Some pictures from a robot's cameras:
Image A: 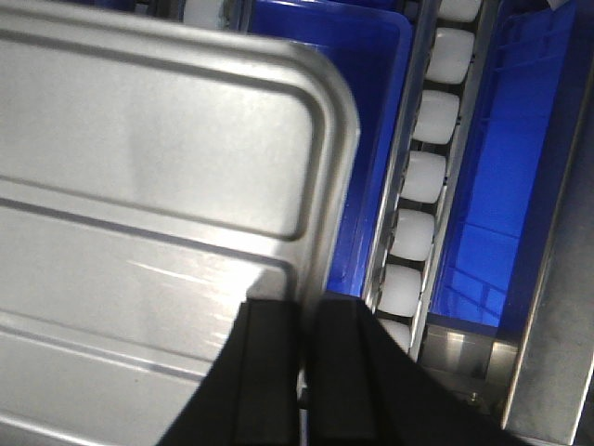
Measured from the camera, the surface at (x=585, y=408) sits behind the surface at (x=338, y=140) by 4.9 inches.
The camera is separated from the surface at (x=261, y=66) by 4.2 inches.
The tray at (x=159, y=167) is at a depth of 4.7 inches.
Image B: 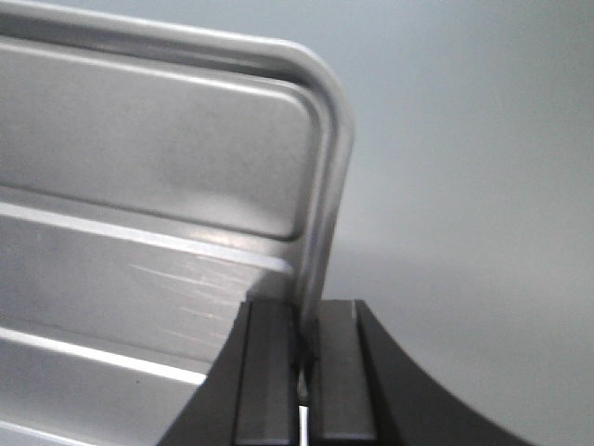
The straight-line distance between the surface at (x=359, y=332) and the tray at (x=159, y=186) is 2.3 inches.
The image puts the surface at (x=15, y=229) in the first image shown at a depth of 5.0 inches.
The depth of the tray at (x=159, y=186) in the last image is 4.5 inches.
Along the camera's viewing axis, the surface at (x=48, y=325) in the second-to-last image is 5.3 inches out.
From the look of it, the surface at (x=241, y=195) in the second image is 4.4 inches from the camera.
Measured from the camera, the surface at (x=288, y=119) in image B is 4.0 inches away.
